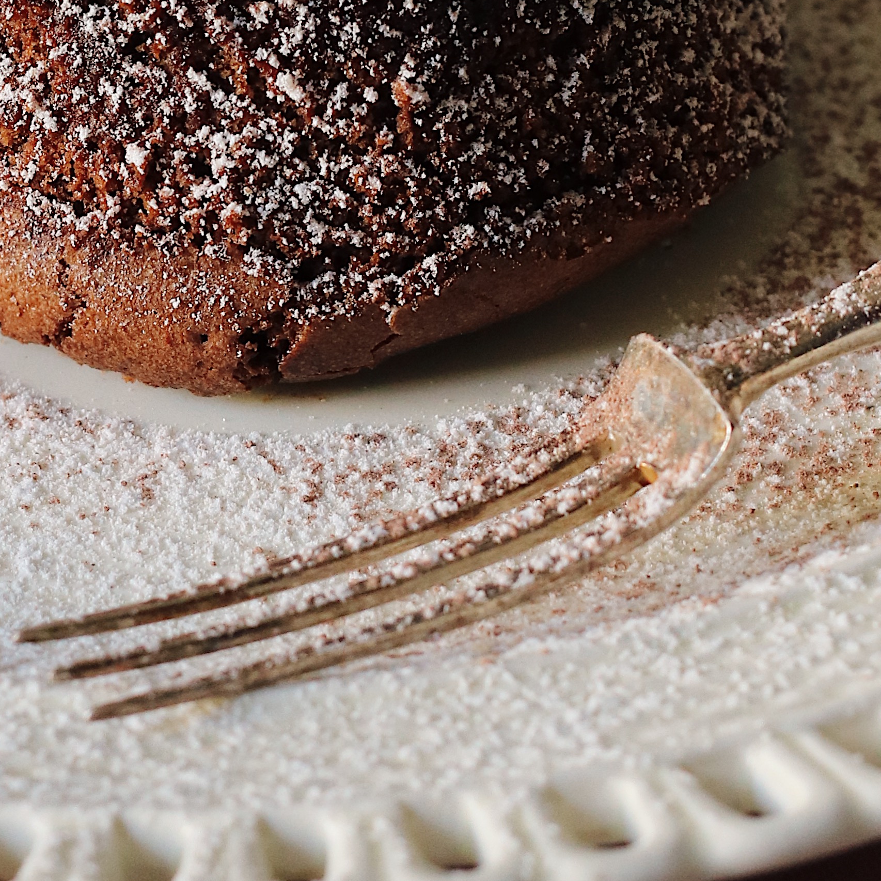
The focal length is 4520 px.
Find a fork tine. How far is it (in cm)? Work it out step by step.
Location: (315, 561)
Edges: (18, 641), (607, 461)
Size in the image = sqrt((607 - 18)^2 + (641 - 461)^2) = 616 px
Real size: about 3.6 cm
Depth = focal length * real size / size in the image = 4520 * 3.6 / 616 = 26.4 cm
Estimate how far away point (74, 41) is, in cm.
29.2
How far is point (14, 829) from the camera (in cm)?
24.7
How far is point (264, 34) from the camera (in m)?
0.290
